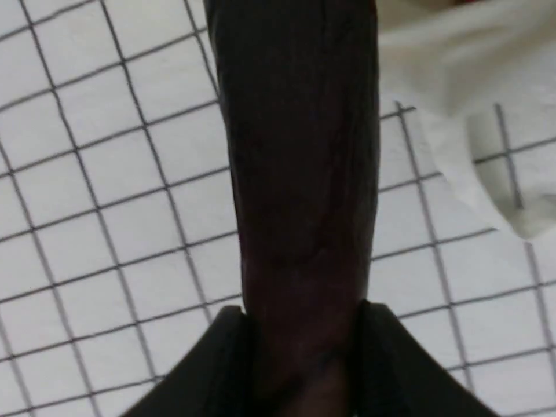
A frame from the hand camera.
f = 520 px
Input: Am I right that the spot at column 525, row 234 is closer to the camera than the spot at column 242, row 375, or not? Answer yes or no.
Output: no
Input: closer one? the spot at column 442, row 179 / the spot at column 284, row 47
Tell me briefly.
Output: Closer: the spot at column 284, row 47
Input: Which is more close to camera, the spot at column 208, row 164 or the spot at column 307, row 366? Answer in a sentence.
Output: The spot at column 307, row 366 is closest.
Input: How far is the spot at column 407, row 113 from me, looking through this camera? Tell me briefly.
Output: Close to 277 mm.
